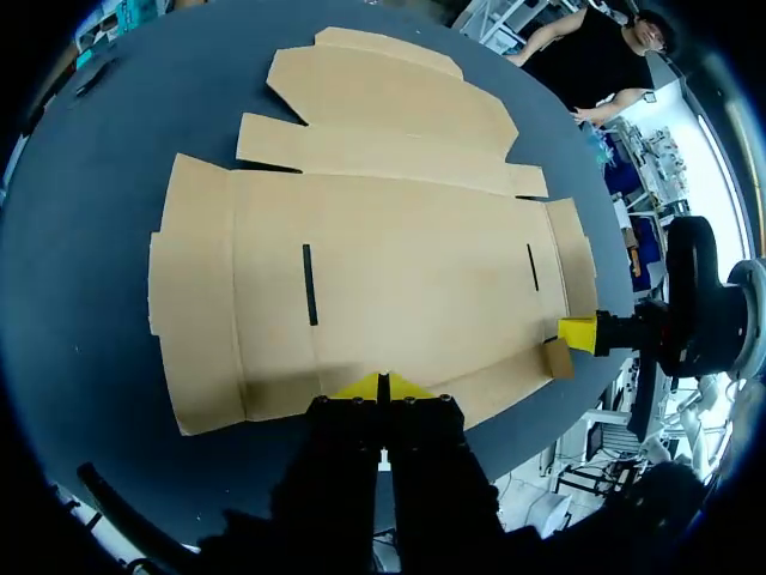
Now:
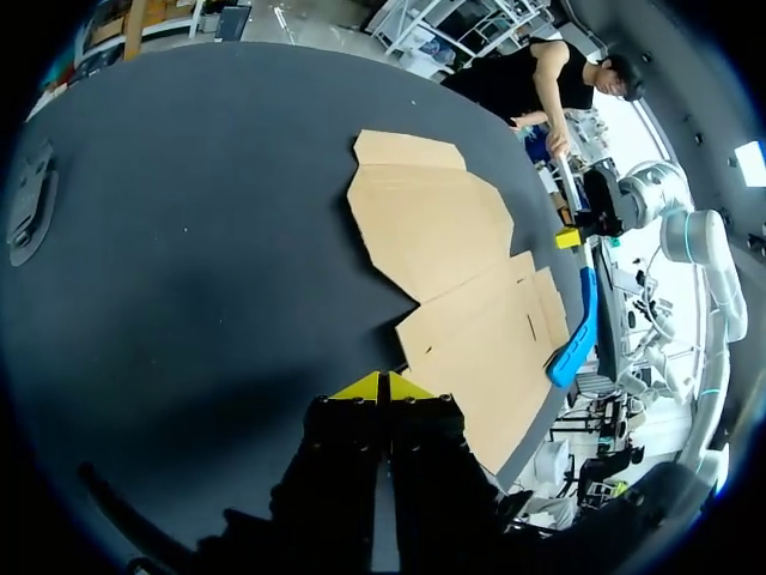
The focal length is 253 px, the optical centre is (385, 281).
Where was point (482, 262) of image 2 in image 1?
[447, 138]
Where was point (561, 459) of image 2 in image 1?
[557, 515]
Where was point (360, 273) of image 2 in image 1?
[259, 95]
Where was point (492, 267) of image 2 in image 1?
[465, 151]
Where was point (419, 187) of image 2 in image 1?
[377, 63]
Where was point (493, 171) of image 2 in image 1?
[513, 102]
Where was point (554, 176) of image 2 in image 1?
[629, 212]
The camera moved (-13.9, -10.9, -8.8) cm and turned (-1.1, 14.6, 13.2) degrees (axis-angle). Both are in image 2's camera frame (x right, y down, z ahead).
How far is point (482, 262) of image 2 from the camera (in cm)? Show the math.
In image 1: (447, 138)
Lens distortion: too large to triangulate
Depth by eye ≈ 27.9 cm
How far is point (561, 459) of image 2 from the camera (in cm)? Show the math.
In image 1: (557, 515)
Lens distortion: too large to triangulate
Depth by eye ≈ 137.9 cm
